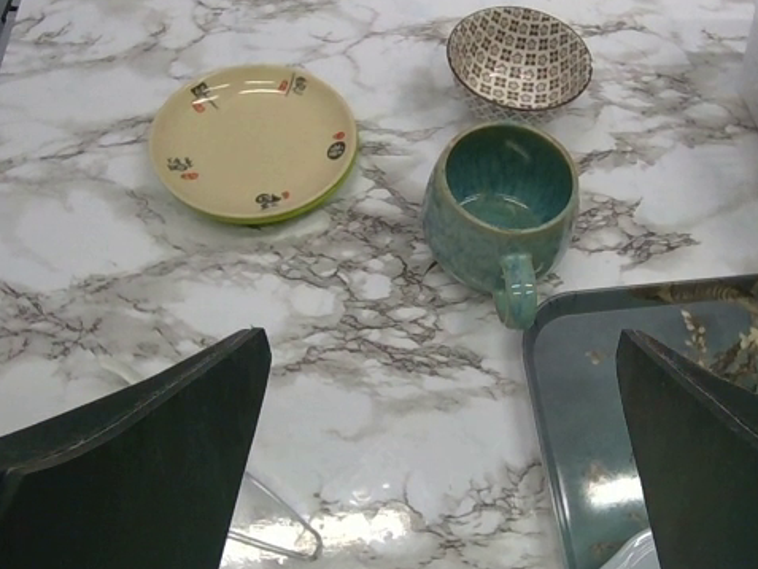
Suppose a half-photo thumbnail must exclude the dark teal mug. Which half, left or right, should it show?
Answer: left
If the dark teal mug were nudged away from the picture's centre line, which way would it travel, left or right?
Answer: right
